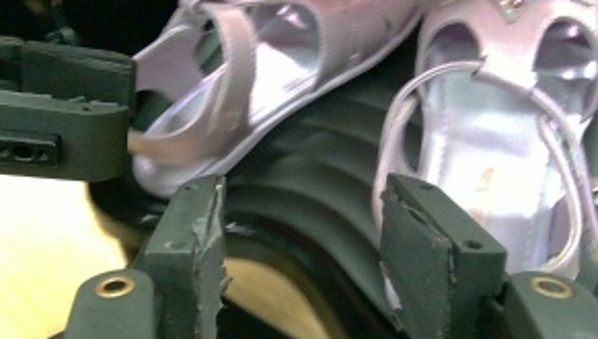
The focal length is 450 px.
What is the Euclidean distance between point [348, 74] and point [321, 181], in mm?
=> About 56mm.
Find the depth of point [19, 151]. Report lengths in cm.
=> Roughly 12.2cm.
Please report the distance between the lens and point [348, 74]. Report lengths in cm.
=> About 22.3cm from the camera.
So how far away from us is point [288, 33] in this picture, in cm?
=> The camera is 24.5cm from point [288, 33].
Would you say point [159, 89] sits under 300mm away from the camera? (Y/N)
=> Y
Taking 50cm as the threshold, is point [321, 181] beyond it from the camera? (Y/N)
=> N
